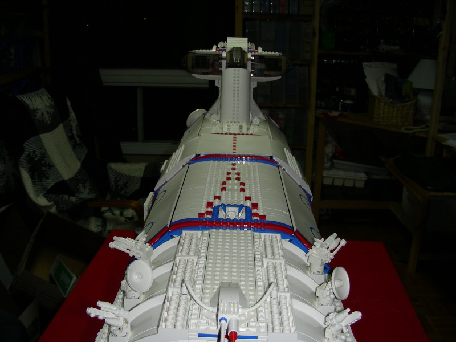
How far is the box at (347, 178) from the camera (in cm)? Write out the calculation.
Opposite edges: (322, 175), (366, 179)
Physical size ≈ 29.9 cm
Size in the image = √((366 - 322)² + (179 - 175)²) = 44 px
Focal length ≈ 500 px
Depth = focal length · physical size / size in the image = 500 · 29.9 / 44 = 339.8 cm
